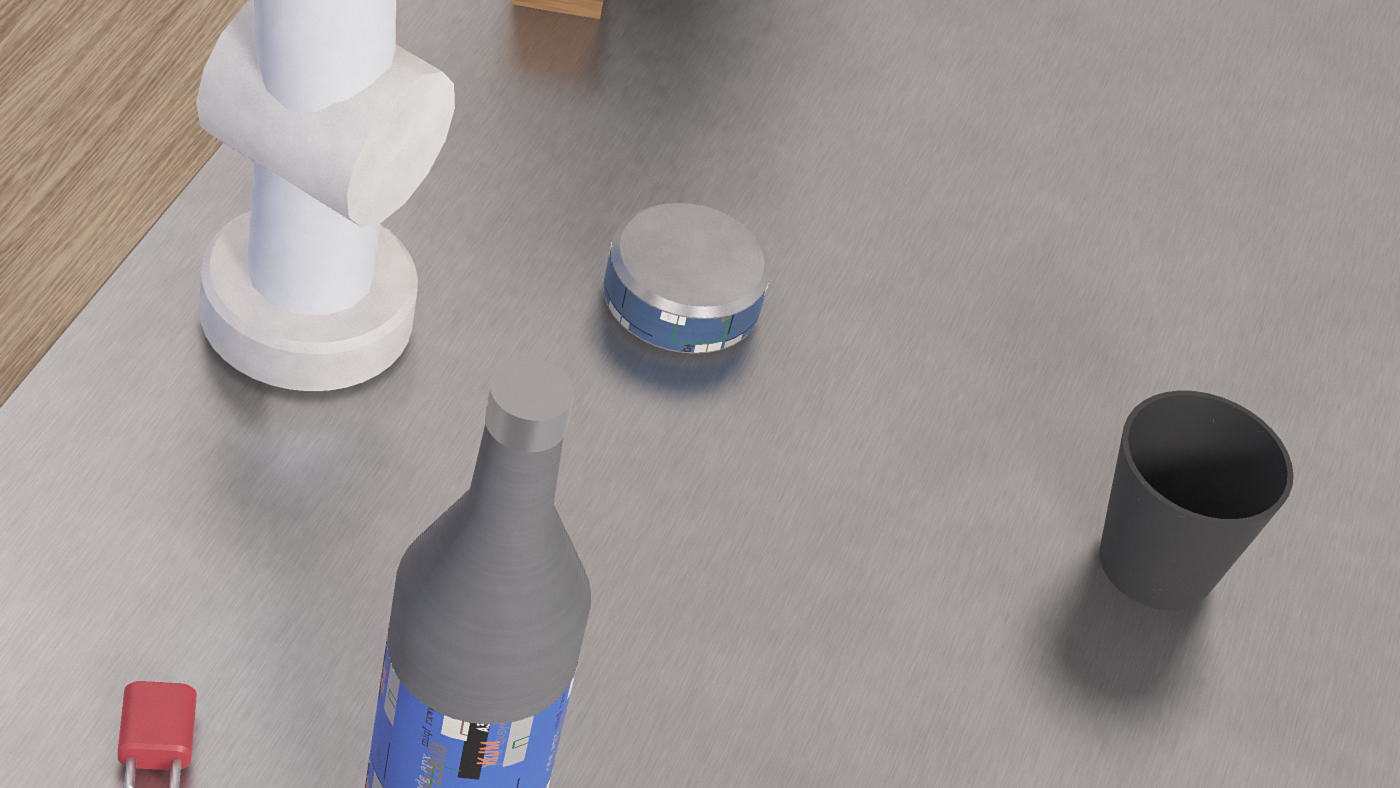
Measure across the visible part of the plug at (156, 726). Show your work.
True span ≈ 3.9 cm
Edges: (153, 768), (160, 682)
Span in pixels = √((160 - 153)² + (768 - 682)²) = 86 px
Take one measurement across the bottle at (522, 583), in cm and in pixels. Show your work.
True span ≈ 7.4 cm
Edges: (399, 565), (590, 594)
Span in pixels = √((590 - 399)² + (594 - 565)²) = 193 px
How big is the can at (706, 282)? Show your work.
True span ≈ 8.4 cm
Edges: (608, 258), (764, 297)
Span in pixels = √((764 - 608)² + (297 - 258)²) = 161 px
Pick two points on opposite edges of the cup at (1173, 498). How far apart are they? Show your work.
True span ≈ 10.8 cm
Edges: (1108, 577), (1247, 409)
Span in pixels = √((1247 - 1108)² + (577 - 409)²) = 218 px
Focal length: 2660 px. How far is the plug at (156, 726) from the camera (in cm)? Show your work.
Distance = focal length · true span / span in pixels = 2660 · 3.9 / 86 = 120.6 cm
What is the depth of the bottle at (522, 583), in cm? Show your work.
Distance = focal length · true span / span in pixels = 2660 · 7.4 / 193 = 102.0 cm
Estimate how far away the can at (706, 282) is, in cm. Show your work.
Distance = focal length · true span / span in pixels = 2660 · 8.4 / 161 = 138.8 cm
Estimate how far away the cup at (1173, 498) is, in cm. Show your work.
Distance = focal length · true span / span in pixels = 2660 · 10.8 / 218 = 131.8 cm
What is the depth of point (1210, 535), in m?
1.273
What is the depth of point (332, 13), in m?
1.168
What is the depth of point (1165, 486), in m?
1.356
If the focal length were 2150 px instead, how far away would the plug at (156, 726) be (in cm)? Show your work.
Distance = focal length · true span / span in pixels = 2150 · 3.9 / 86 = 97.5 cm
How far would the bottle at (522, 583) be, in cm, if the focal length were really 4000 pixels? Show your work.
Distance = focal length · true span / span in pixels = 4000 · 7.4 / 193 = 153.4 cm
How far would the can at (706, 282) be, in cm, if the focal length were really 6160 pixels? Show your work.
Distance = focal length · true span / span in pixels = 6160 · 8.4 / 161 = 321.4 cm
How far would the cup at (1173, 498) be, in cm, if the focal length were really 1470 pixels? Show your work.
Distance = focal length · true span / span in pixels = 1470 · 10.8 / 218 = 72.8 cm
